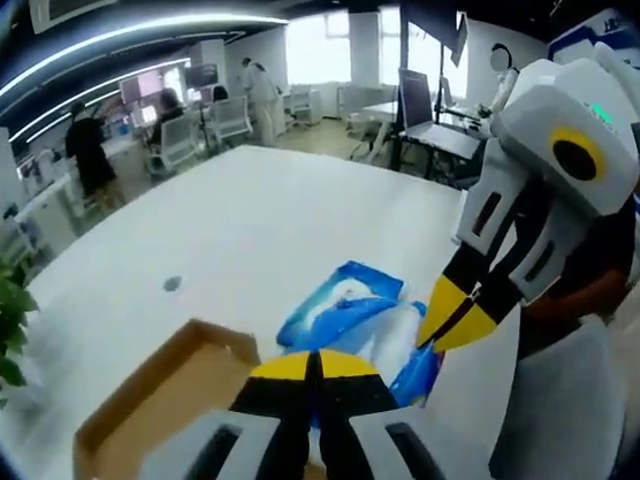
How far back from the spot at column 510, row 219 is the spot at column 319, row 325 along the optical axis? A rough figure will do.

About 0.05 m

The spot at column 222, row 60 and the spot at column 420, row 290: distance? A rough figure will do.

About 6.50 m

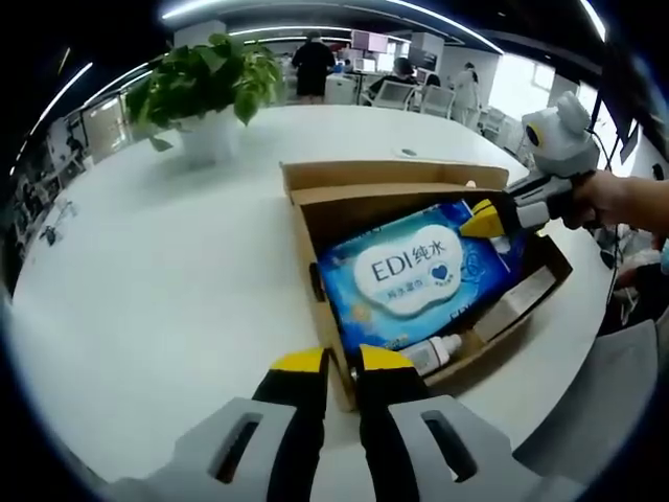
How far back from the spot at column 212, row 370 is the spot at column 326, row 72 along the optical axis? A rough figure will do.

About 1.89 m

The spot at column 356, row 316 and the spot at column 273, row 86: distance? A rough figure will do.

About 0.50 m

